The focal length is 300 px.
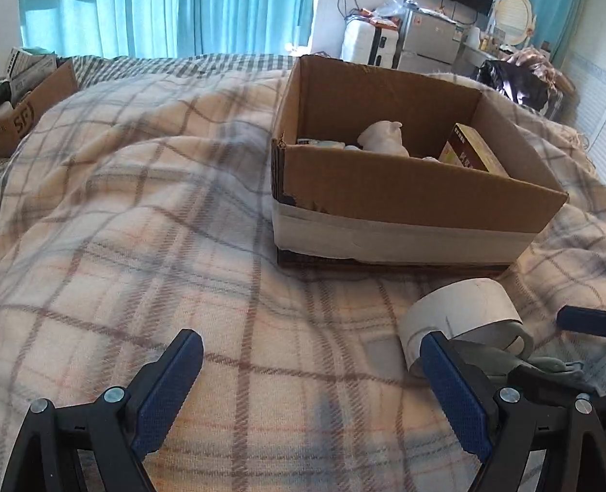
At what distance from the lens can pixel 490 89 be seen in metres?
0.379

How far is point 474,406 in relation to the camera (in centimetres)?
6.4

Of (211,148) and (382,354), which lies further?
(211,148)

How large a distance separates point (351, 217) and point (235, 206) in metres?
0.096

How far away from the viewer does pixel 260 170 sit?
11.17 inches

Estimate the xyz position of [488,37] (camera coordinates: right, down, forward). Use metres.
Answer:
(1.339, -1.538, 1.460)

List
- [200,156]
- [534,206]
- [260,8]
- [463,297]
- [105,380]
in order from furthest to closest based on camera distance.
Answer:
[260,8]
[200,156]
[534,206]
[463,297]
[105,380]

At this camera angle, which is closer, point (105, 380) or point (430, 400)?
point (105, 380)

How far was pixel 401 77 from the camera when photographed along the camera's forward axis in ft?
0.888

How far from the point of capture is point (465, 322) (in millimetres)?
137

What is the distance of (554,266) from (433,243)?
16.0 cm

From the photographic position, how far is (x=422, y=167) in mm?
150

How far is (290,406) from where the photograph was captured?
0.121 meters

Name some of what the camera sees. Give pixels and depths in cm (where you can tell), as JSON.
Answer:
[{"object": "roll", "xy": [460, 308], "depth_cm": 14.2}, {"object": "smaller cardboard box", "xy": [17, 110]}]

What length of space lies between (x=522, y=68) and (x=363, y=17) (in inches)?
40.45

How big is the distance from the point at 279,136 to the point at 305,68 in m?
0.170

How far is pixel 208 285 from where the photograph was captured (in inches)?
6.08

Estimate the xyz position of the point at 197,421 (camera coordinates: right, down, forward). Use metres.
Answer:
(-0.042, 0.068, 0.097)
